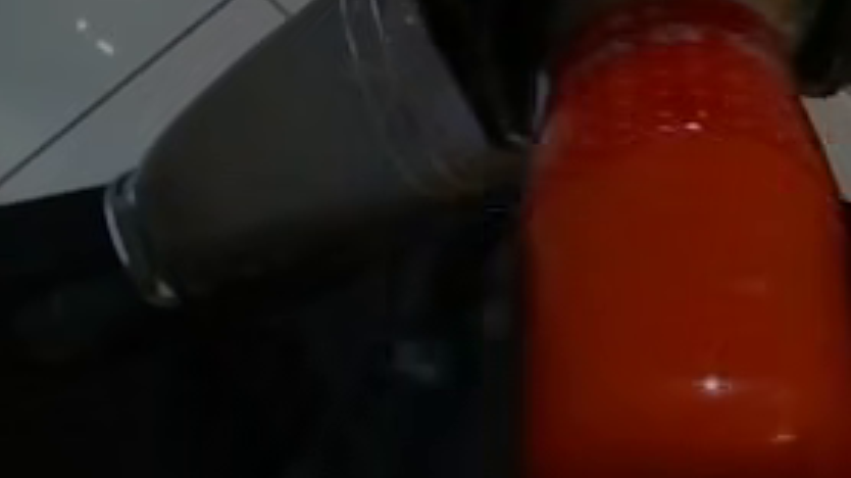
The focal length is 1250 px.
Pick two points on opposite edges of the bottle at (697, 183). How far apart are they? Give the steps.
True size ≈ 2.5 cm
Edges: (530, 185), (833, 182)
Size in pixels = √((833 - 530)² + (185 - 182)²) = 303 px
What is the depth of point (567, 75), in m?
0.121
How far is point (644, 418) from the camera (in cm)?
8.0
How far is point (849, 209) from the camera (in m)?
0.105
